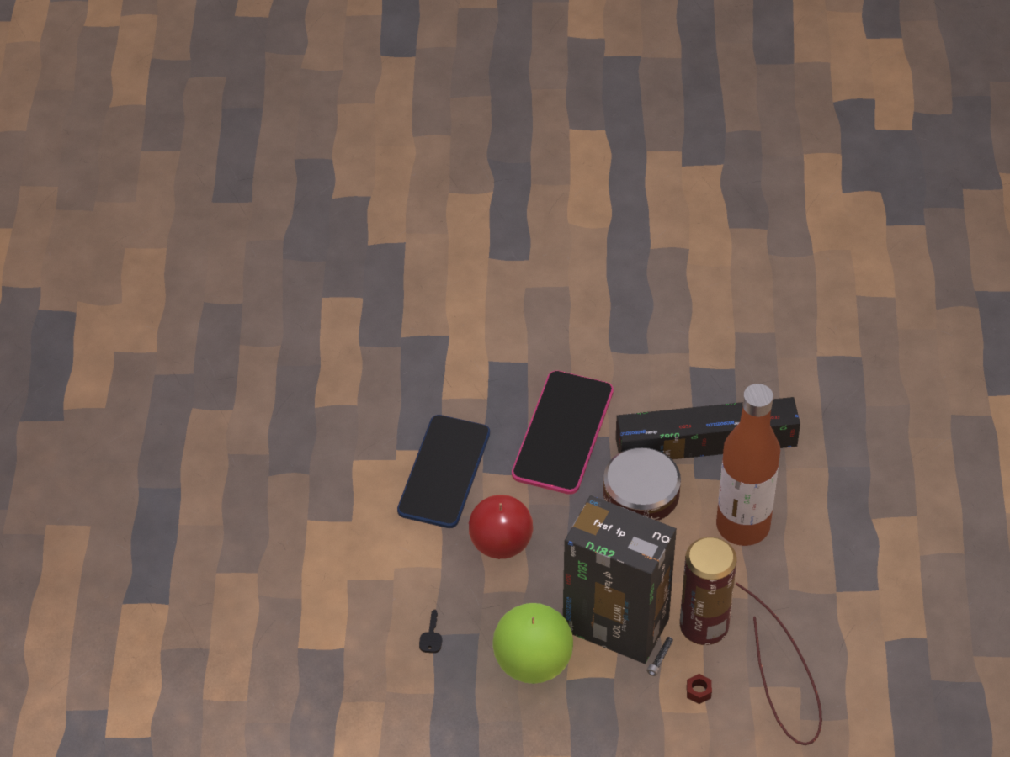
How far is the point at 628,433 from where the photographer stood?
9.443 feet

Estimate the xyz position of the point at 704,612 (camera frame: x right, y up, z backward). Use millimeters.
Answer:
(209, -245, -2705)

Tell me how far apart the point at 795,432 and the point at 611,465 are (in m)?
0.21

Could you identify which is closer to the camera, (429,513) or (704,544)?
(704,544)

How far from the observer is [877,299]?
3054 mm

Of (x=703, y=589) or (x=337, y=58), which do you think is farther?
(x=337, y=58)

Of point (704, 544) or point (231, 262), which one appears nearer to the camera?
point (704, 544)

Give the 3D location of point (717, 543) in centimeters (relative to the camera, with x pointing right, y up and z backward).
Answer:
(22.0, -17.1, -267.8)

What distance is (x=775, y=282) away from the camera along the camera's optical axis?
3071 mm

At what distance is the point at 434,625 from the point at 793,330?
579 millimetres

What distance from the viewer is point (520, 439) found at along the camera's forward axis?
9.611 ft

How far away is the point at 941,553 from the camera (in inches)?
111.43

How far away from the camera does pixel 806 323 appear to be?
303.2cm

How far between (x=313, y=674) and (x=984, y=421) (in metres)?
0.82

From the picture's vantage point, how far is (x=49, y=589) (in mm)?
2808

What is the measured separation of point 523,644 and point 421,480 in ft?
0.94

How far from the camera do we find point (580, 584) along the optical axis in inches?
105.75
